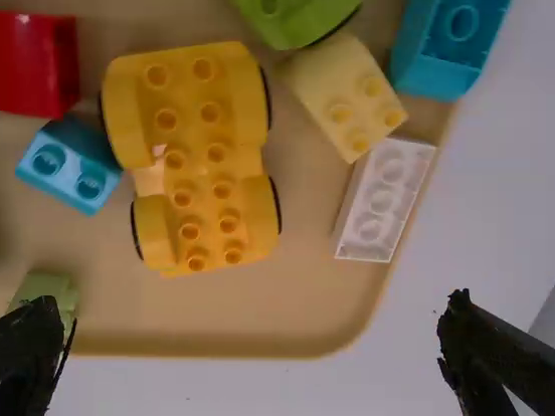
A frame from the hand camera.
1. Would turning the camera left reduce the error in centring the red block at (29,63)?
yes
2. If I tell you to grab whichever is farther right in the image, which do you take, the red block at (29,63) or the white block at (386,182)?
the white block
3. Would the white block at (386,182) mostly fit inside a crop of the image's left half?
no
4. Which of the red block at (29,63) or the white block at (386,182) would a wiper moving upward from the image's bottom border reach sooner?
the white block
